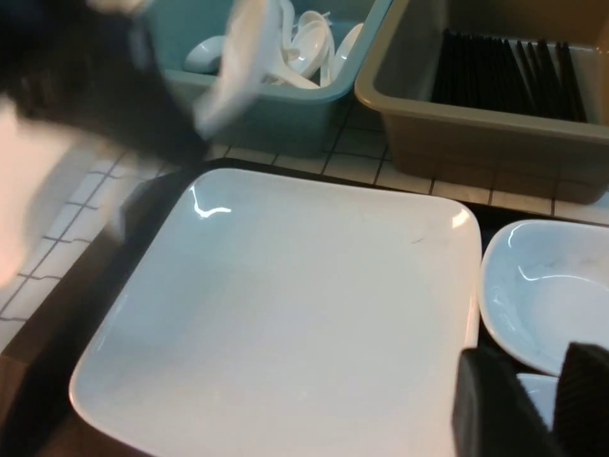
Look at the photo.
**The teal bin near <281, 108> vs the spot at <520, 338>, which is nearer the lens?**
the spot at <520, 338>

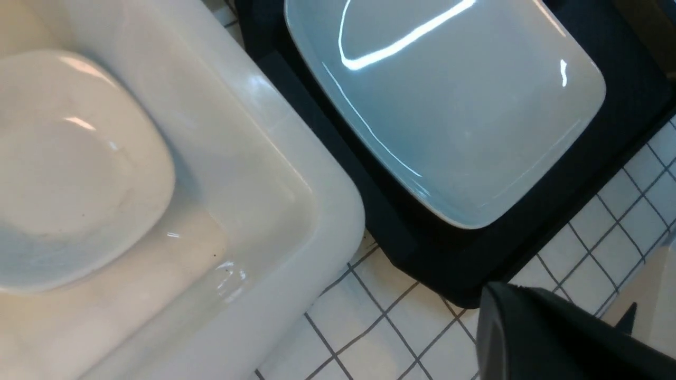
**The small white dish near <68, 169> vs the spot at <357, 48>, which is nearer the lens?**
the small white dish near <68, 169>

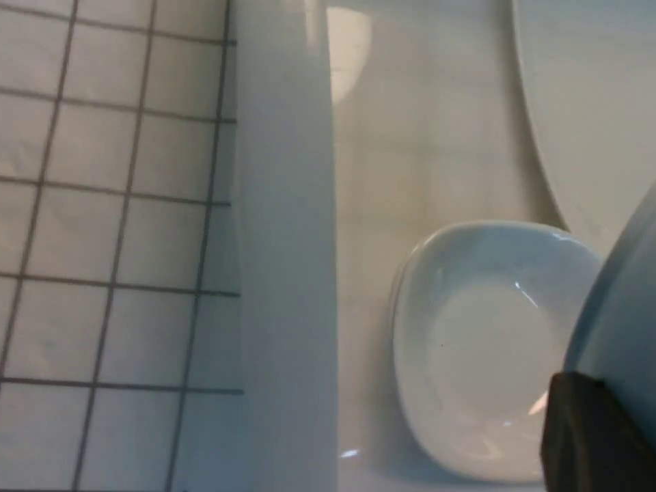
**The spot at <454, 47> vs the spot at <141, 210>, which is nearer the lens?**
the spot at <141, 210>

